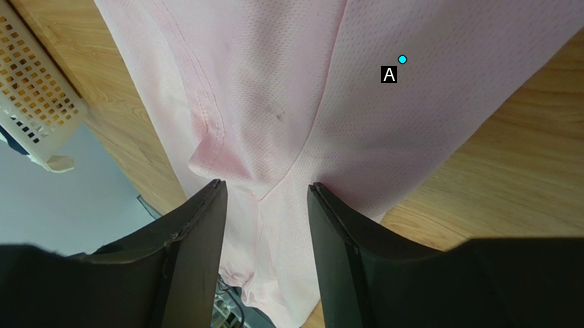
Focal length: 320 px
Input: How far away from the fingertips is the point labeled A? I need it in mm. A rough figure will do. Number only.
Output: 82
